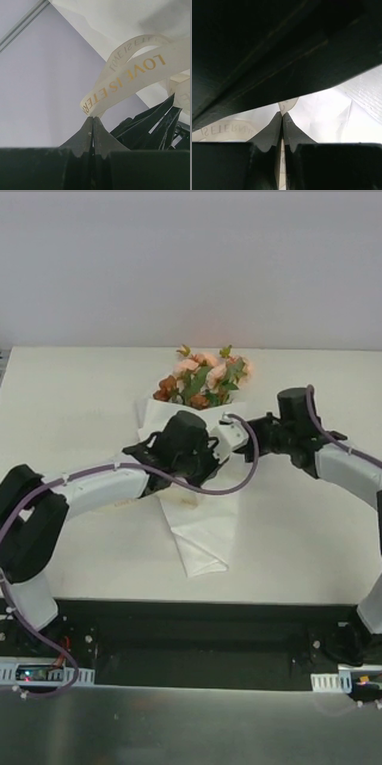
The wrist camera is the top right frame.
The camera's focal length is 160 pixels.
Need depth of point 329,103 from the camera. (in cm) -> 20.7
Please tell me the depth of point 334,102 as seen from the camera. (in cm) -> 20.7
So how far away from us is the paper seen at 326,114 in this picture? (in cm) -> 20.6
